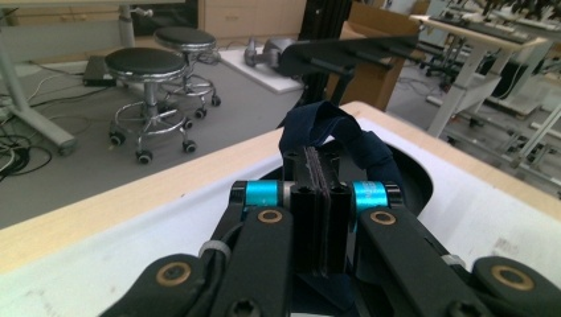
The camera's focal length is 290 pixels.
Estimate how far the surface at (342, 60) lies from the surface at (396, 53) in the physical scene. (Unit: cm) 10.5
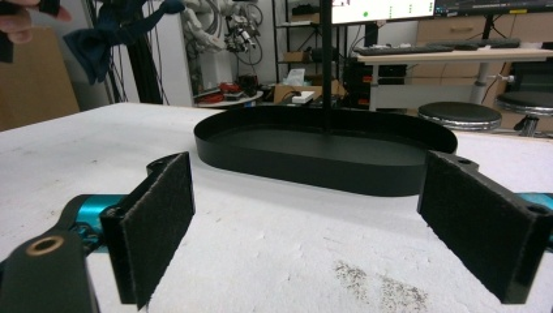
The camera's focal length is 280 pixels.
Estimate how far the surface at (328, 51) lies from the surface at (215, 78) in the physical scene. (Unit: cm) 268.6
